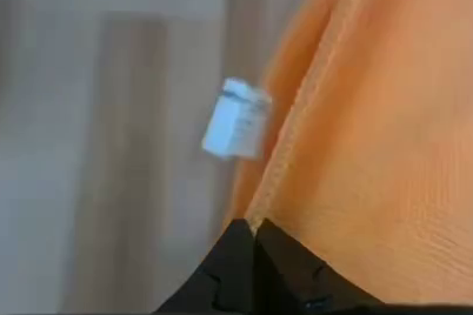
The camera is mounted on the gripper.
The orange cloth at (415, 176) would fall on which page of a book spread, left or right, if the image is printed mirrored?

left

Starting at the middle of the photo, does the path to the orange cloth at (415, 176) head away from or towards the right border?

towards

